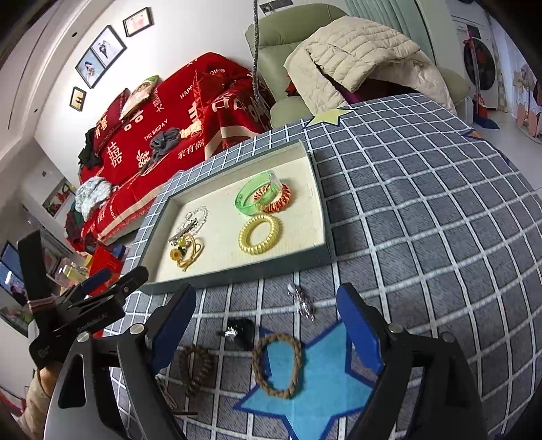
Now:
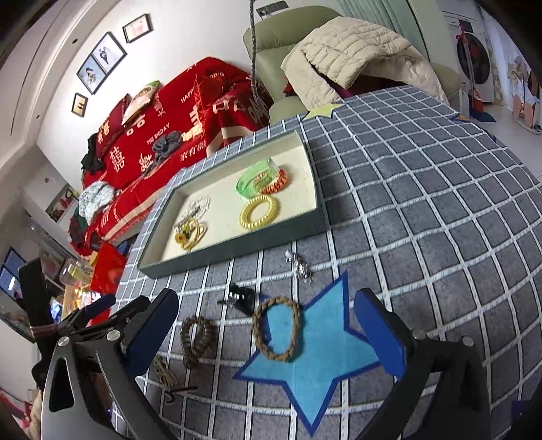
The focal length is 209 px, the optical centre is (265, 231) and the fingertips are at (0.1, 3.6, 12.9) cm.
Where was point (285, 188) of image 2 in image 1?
[288, 206]
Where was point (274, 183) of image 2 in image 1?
[276, 201]
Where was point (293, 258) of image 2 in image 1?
[296, 291]
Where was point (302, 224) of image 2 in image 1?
[306, 256]
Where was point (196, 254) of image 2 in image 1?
[192, 278]
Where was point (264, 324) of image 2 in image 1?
[264, 359]
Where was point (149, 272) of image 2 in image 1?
[143, 289]
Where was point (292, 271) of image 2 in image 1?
[294, 305]
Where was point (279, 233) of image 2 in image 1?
[281, 263]
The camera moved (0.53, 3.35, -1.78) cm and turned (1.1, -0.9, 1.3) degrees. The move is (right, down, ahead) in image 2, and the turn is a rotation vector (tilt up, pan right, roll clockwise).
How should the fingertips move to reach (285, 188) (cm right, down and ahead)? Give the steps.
Same point in image 1: (288, 206)
Lens distortion: too large to triangulate
Estimated depth ≈ 28.7 cm
Right of the camera = (x - centre x) * depth / focal length = (285 - 265) * 28.7 / 209 = 2.7 cm
Down from the camera = (y - centre y) * depth / focal length = (188 - 231) * 28.7 / 209 = -5.9 cm
Offset = (right, down, depth) - fingertips = (2.7, -5.9, 28.7) - (0.1, 3.6, 12.9) = (2.6, -9.5, 15.8) cm
Is that point where the fingertips would close? no
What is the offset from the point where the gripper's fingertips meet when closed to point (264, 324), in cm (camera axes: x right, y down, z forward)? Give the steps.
Same point in image 1: (264, 359)
Lens distortion: too large to triangulate
Estimated depth ≈ 17.8 cm
Right of the camera ≈ -0.1 cm
Down from the camera ≈ 8.6 cm
Offset = (right, down, depth) - fingertips = (-0.1, 8.6, 17.8) - (0.1, 3.6, 12.9) = (-0.2, 5.0, 4.9) cm
Is that point where the fingertips would close? no
